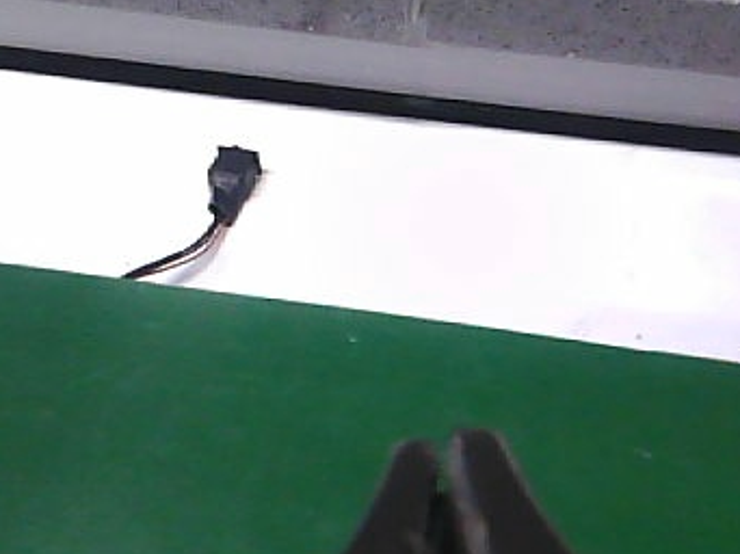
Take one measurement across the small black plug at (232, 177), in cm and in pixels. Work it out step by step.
Real span: about 3.5 cm
Edges: (215, 212), (246, 150)
Apparent span = sqrt((246 - 215)^2 + (212 - 150)^2) = 69 px
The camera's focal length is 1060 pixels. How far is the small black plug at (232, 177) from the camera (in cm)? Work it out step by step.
Depth = focal length * real span / apparent span = 1060 * 3.5 / 69 = 53.8 cm
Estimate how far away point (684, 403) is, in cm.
34.7
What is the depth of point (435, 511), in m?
0.094
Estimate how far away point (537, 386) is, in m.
0.352
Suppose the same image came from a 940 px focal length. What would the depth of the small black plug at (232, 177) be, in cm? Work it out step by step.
Depth = focal length * real span / apparent span = 940 * 3.5 / 69 = 47.7 cm
